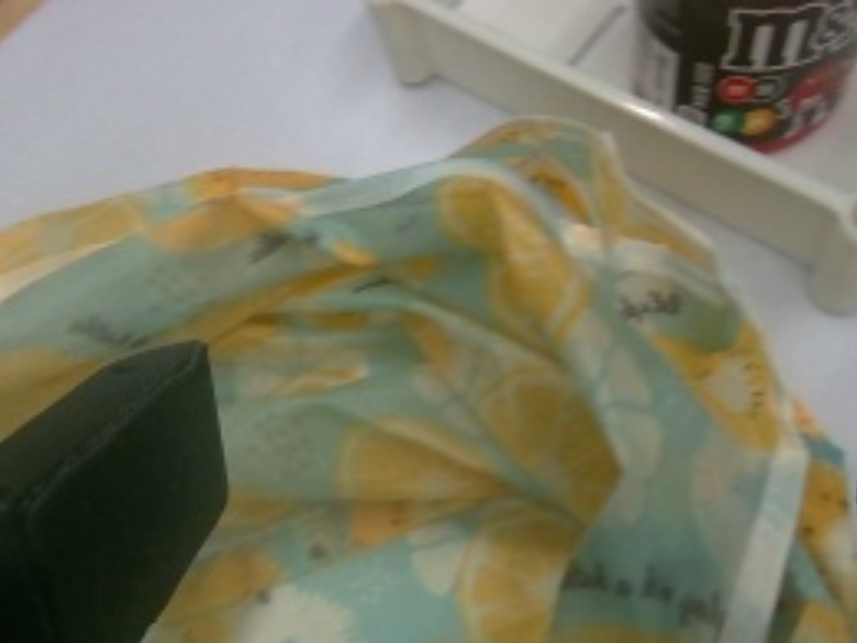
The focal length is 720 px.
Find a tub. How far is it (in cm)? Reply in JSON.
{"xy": [759, 67], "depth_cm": 18.3}
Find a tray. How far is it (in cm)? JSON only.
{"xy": [786, 183], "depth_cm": 17.2}
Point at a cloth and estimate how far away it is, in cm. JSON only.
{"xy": [489, 496], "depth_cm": 18.4}
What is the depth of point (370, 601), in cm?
19.3
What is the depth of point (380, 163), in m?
0.25
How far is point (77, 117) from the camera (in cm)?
28.3
